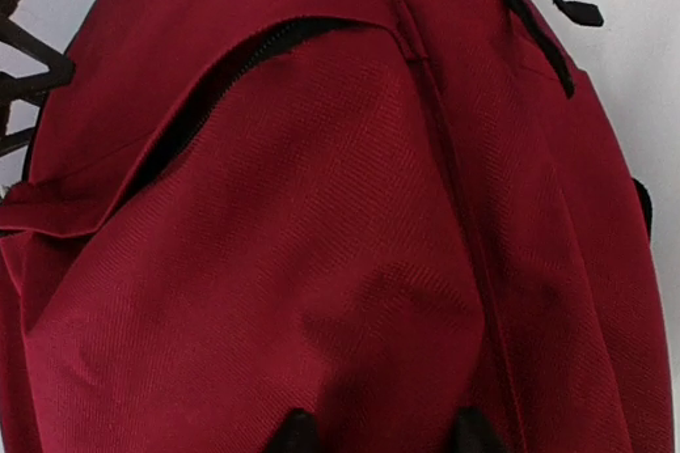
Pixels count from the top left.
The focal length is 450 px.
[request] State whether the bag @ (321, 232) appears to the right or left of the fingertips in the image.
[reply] Left.
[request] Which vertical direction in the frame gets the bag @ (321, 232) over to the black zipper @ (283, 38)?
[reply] Up.
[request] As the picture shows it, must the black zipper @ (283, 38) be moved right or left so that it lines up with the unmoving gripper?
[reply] Right.
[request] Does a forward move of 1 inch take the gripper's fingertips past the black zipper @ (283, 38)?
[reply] No.
